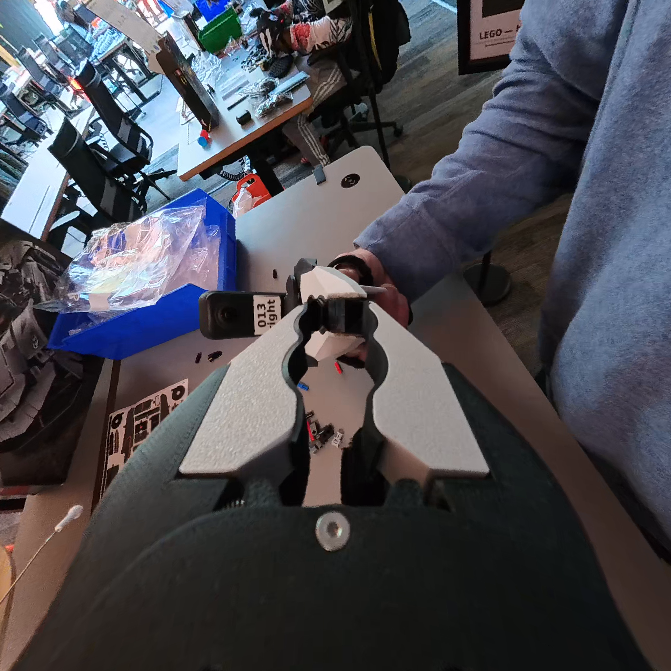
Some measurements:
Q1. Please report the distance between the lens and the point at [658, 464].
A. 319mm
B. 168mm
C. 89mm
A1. B. 168mm

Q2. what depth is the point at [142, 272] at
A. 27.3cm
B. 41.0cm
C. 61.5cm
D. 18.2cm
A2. B. 41.0cm

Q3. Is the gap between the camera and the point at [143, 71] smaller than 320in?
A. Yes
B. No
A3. A. Yes

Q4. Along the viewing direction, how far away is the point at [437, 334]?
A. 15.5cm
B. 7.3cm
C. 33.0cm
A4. C. 33.0cm

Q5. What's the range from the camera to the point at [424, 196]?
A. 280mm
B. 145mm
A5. A. 280mm

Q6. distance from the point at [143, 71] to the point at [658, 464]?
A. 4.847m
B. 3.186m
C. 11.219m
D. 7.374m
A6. D. 7.374m

